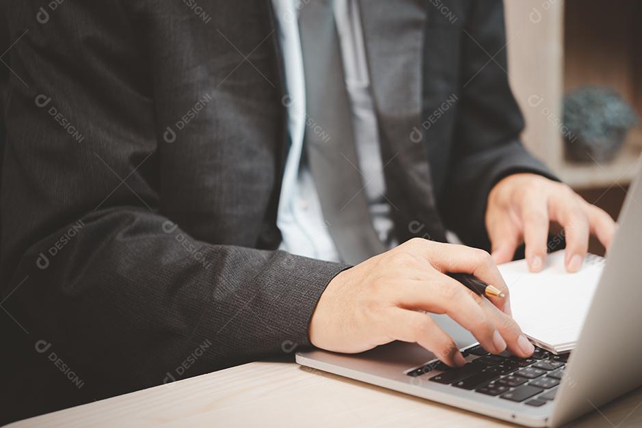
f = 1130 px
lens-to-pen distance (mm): 859
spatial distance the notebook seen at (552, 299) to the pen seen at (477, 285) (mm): 112
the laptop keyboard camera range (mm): 815
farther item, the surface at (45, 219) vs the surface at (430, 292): surface at (45, 219)
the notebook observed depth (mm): 944
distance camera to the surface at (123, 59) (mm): 1080
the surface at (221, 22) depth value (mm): 1142
